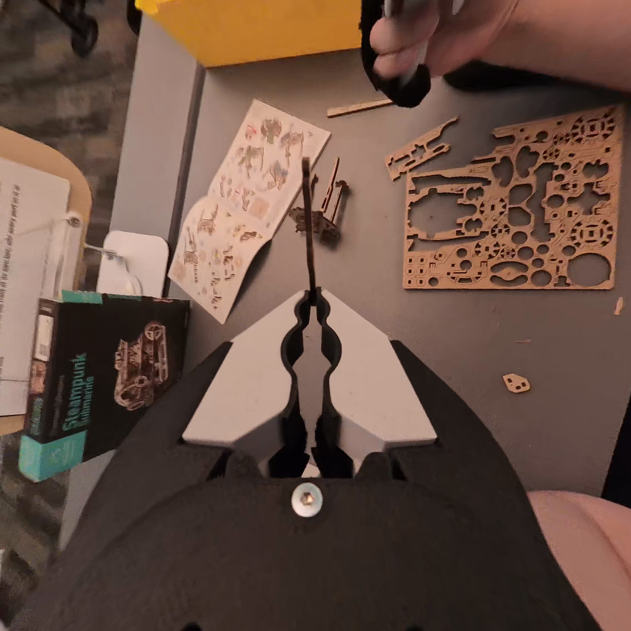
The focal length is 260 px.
Q: Which one is farther, camera-wise: the surface at (74, 444) or the surface at (65, 599)?
A: surface at (74, 444)
Q: Relative to the camera, is the surface at (155, 265) farther off than the surface at (564, 465)? Write 1 for yes and 0 for no.
A: 1
Q: Give me the range from the camera to the surface at (151, 75). (in m) A rough figure will do. Just the number.
A: 0.47
Q: Depth to the surface at (159, 112), please. (in m) A rough figure will do. Just the number.
A: 0.46
Q: Checking: how far is the surface at (524, 243) from my camera right now (m)? A rough figure will do. Just the number.
A: 0.26
Q: Length of the straight line joining the surface at (564, 465) and the surface at (155, 265) (m)? A rough figure will do. Just the number.
A: 0.59
Q: Give an estimate of the distance between the surface at (151, 75) and the surface at (159, 112). (in m) A rough figure will do. Just the number.
A: 0.08
